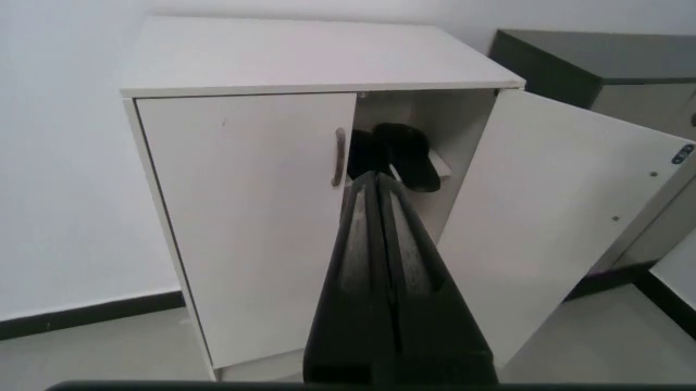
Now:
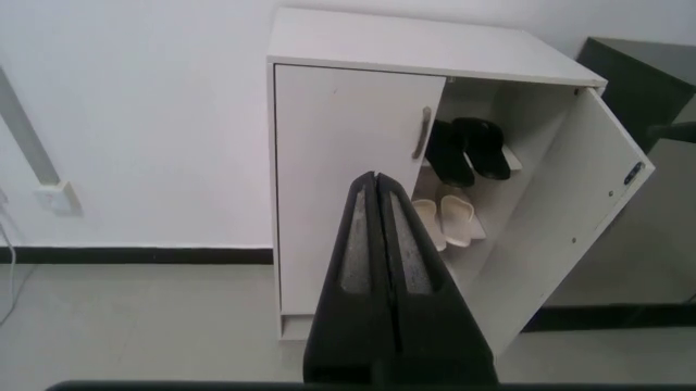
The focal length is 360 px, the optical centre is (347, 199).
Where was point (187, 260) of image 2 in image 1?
[95, 316]
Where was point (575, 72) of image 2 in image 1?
[493, 73]
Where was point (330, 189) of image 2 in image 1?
[242, 232]
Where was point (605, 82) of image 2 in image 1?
[523, 81]
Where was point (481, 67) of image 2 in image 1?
[394, 78]
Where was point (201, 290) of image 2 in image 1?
[117, 350]
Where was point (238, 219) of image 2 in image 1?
[151, 262]
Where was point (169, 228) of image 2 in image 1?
[63, 286]
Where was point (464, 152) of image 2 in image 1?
[391, 164]
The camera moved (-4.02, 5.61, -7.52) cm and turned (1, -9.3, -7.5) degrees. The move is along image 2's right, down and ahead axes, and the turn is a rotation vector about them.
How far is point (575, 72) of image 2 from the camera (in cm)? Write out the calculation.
Match in image 1: (493, 73)
Lens distortion: small
Corrected for the turn = (493, 73) rotated by (-1, 9.3, 7.5) degrees = (582, 95)
Shift in y = 95 - 72 = 23 px
Pixels from centre = 95 - 199 = -104 px
Depth = (focal length × move down - pixels from centre × move ahead) / shift = (360 × 5.61 - (-104) × (-7.52)) / 23 = (2019.6 - 782.08) / 23 = 1237.52 / 23 = 53.8 cm
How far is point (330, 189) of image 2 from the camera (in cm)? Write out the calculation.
Match in image 1: (242, 232)
Lens distortion: small
Corrected for the turn = (242, 232) rotated by (-1, 9.3, 7.5) degrees = (299, 227)
Shift in y = 227 - 189 = 38 px
Pixels from centre = 227 - 199 = 28 px
Depth = (focal length × move down - pixels from centre × move ahead) / shift = (360 × 5.61 - 28 × (-7.52)) / 38 = (2019.6 - (-210.56)) / 38 = 2230.16 / 38 = 58.7 cm
